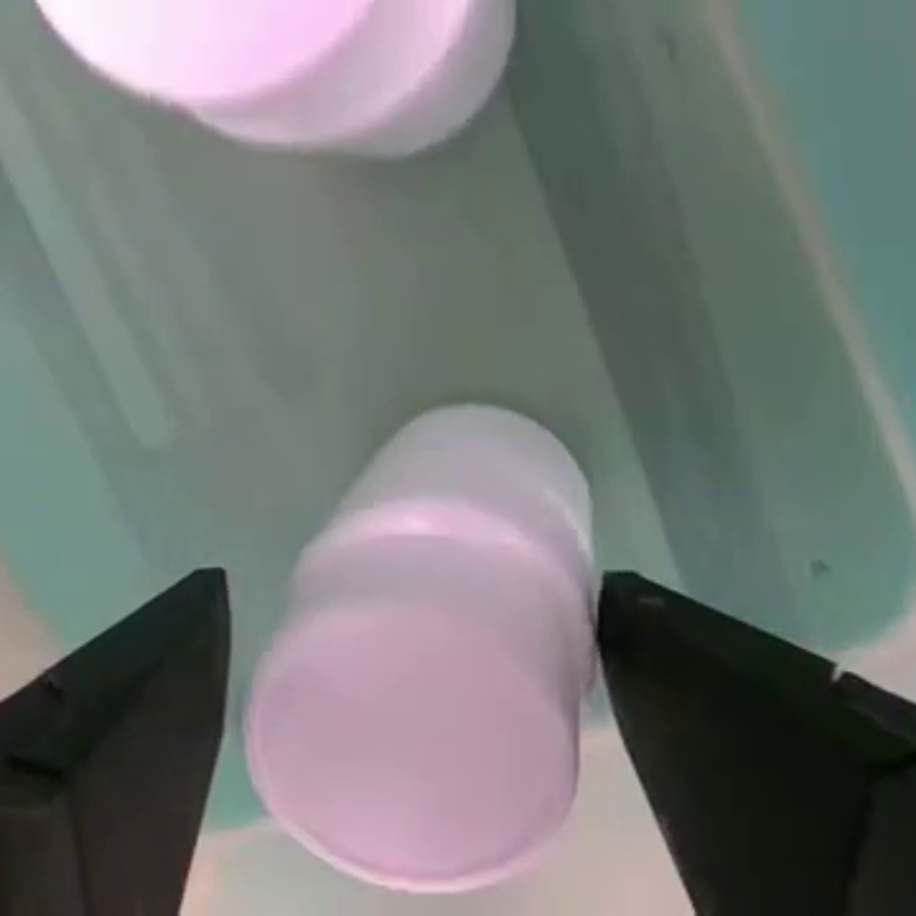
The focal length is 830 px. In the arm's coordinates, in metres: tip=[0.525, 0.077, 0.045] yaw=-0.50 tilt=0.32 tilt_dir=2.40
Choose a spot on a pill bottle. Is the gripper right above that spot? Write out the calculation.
Pill bottle: at (426, 647)
Going straight down, the gripper lands at: (430, 599)
Error right in the image: about 0.006 m
Error up in the image: about 0.009 m (measured in the arm's xy plane; from this camera angle, the point appears below the landing spot)
Image right, in the arm's axes = (cos(yaw), sin(yaw)) = (cos(-0.50), sin(-0.50)) = (0.878, -0.479)
Image up, in the arm's axes = (-sin(yaw), cos(yaw)) = (0.479, 0.878)
Move = error right * image right + error up * image up = 0.006 * (0.878, -0.479) + 0.009 * (0.479, 0.878) = (0.010, 0.005) m
New position = tip + move = (0.525, 0.077) + (0.010, 0.005) = (0.535, 0.082) m
Distance to move = sqrt(0.010^2 + 0.005^2) = 0.011 m
Lined up (within 0.02 m)? 0.011 < 0.02, so yes
